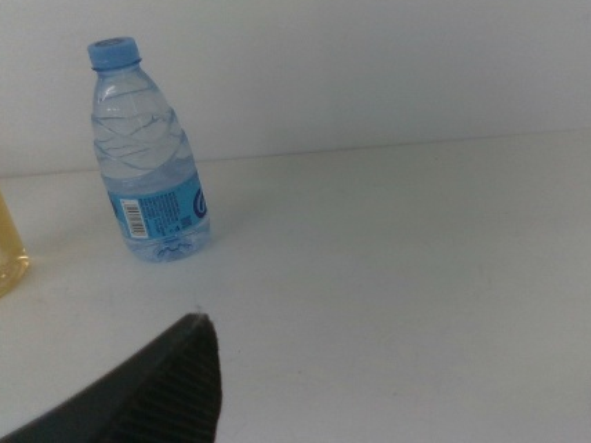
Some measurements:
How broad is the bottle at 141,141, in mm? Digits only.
64
